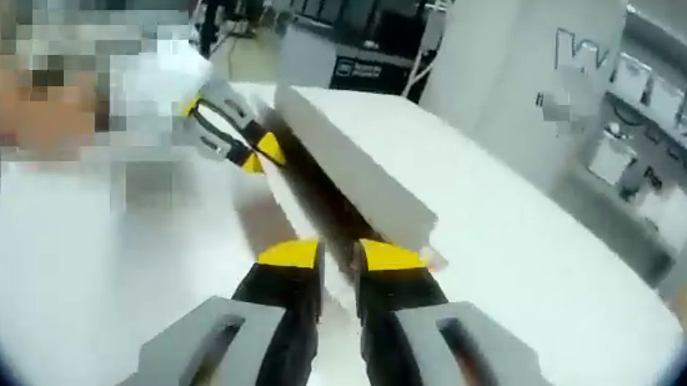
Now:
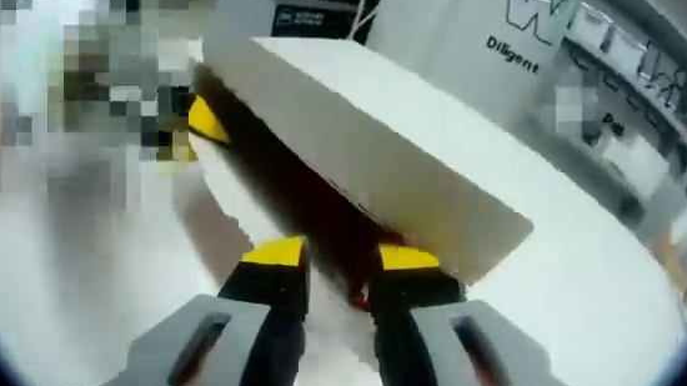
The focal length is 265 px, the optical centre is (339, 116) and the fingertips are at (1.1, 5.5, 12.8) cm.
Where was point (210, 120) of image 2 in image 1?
[274, 146]
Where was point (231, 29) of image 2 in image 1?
[294, 75]
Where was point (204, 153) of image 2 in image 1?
[265, 170]
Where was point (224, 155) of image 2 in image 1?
[284, 174]
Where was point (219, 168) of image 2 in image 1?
[279, 182]
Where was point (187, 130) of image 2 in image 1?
[254, 149]
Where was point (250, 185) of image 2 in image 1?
[305, 198]
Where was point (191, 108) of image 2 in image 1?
[259, 136]
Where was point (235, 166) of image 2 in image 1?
[293, 183]
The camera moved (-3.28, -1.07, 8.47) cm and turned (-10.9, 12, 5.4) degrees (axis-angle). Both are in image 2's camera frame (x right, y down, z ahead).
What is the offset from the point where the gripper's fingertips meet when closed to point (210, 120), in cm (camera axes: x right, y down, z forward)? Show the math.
Match in image 1: (274, 146)
Lens distortion: too large to triangulate
Depth by eye ≈ 18.3 cm
Right of the camera ≈ -9.7 cm
Down from the camera ≈ 0.3 cm
Offset = (right, down, depth) - fingertips = (-9.7, 0.3, 18.3) - (1.1, 5.5, 12.8) = (-10.8, -5.2, 5.5) cm
Between the fingers? no
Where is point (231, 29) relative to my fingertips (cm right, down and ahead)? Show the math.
Match in image 1: (294, 75)
Lens distortion: too large to triangulate
Depth by eye ≈ 16.9 cm
Right of the camera ≈ -7.6 cm
Down from the camera ≈ -6.2 cm
Offset = (right, down, depth) - fingertips = (-7.6, -6.2, 16.9) - (1.1, 5.5, 12.8) = (-8.7, -11.7, 4.1) cm
Between the fingers? no
